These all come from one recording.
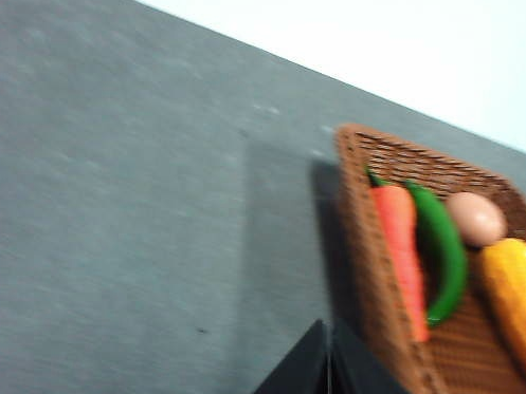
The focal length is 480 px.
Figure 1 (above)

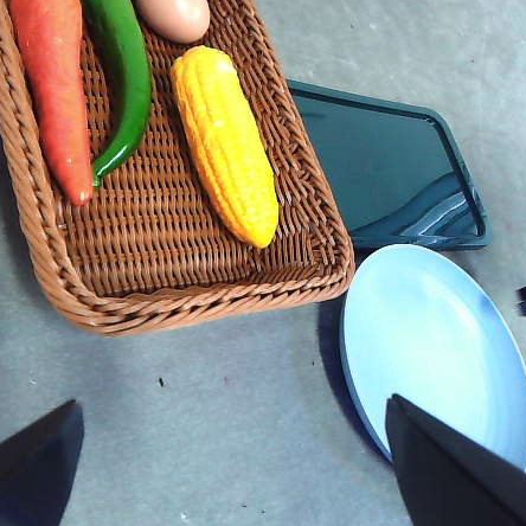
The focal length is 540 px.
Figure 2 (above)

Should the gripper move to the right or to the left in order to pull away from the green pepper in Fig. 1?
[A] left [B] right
[A]

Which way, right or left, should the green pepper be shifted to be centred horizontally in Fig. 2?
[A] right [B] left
[A]

